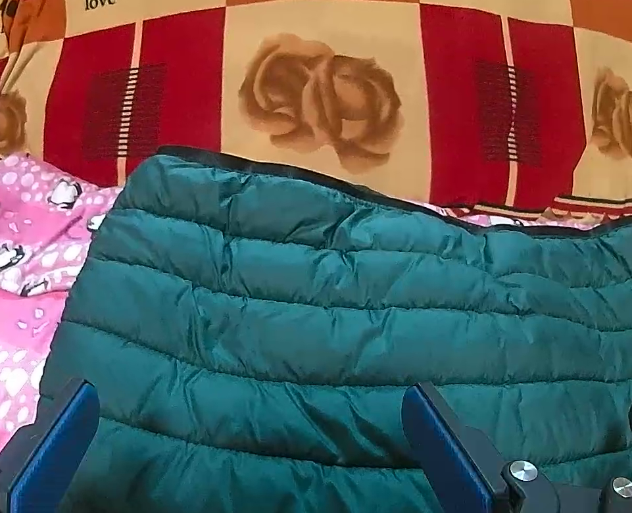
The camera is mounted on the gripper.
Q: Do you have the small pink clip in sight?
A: no
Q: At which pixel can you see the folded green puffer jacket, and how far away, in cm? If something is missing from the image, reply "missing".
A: (353,324), 18.9cm
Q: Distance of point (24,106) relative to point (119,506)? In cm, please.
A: 59.9
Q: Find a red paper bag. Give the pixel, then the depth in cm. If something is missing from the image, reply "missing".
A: missing
